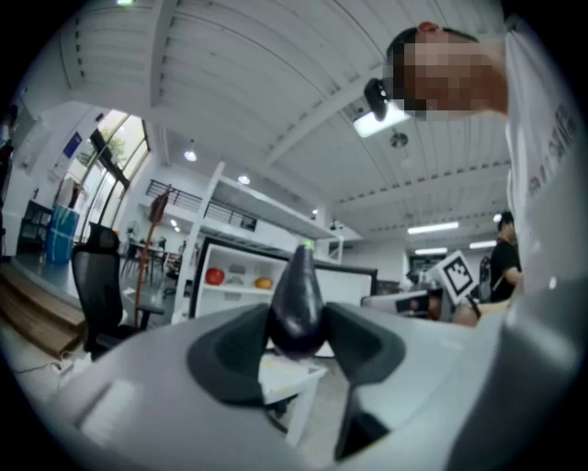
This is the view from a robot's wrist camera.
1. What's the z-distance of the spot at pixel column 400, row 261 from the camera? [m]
4.14 metres
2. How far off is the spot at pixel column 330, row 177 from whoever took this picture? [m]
2.30 metres
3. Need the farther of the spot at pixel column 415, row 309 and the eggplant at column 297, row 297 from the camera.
the spot at pixel column 415, row 309
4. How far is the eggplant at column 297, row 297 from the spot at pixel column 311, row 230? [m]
1.99 metres
